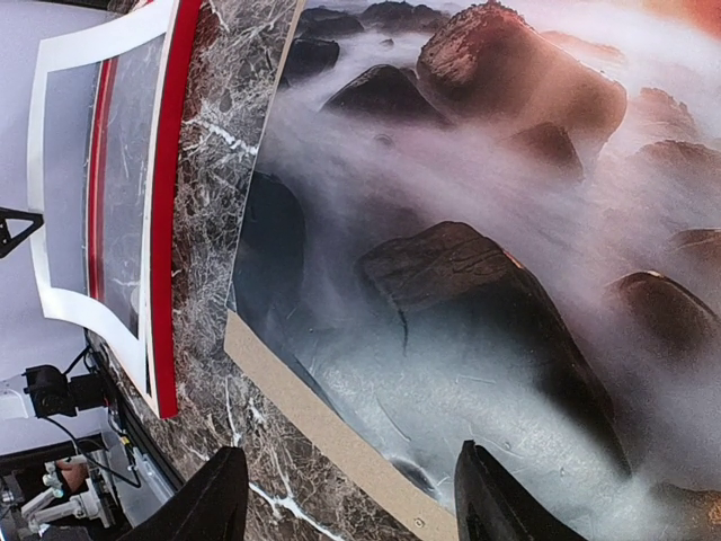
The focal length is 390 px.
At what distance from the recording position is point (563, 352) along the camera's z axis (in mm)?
106

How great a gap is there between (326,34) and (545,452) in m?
0.196

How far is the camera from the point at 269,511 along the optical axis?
239 mm

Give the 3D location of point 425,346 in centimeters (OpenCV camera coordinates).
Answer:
(2.8, 2.8, 14.1)

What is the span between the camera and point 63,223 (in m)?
0.641

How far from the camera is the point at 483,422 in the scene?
4.93 inches

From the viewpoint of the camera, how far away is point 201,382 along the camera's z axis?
28.5 centimetres

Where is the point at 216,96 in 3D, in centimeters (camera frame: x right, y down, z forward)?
(-9.2, -12.1, 23.8)

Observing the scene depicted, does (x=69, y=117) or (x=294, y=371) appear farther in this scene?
(x=69, y=117)

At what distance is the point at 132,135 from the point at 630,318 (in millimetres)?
467

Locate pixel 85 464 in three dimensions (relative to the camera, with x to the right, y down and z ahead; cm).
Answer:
(-100.7, 73.4, 109.8)

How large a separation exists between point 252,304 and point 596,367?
0.563 ft

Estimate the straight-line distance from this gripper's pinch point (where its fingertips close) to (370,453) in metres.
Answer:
0.076

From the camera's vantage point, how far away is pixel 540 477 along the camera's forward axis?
0.110 metres

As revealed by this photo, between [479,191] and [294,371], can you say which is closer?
[479,191]

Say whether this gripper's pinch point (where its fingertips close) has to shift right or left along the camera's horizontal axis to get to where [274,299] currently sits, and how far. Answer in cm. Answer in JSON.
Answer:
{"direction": "left", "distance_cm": 4.0}

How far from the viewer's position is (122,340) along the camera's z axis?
42.2 centimetres

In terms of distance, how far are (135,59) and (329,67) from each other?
0.374m

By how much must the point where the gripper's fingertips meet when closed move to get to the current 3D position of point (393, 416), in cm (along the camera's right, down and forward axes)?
(1.8, 0.9, 5.9)

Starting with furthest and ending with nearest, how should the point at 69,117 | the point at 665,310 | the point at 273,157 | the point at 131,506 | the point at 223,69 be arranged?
the point at 131,506, the point at 69,117, the point at 223,69, the point at 273,157, the point at 665,310

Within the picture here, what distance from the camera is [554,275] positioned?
107mm

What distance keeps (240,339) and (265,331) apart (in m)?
0.031

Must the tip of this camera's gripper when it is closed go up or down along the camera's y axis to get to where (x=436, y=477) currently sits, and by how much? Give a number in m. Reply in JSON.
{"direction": "down", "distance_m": 0.032}

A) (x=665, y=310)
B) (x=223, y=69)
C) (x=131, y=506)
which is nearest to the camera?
(x=665, y=310)

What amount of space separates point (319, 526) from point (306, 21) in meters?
0.285

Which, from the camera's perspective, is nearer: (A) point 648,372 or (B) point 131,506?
(A) point 648,372

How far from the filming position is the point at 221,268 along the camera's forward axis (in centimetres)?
24.4
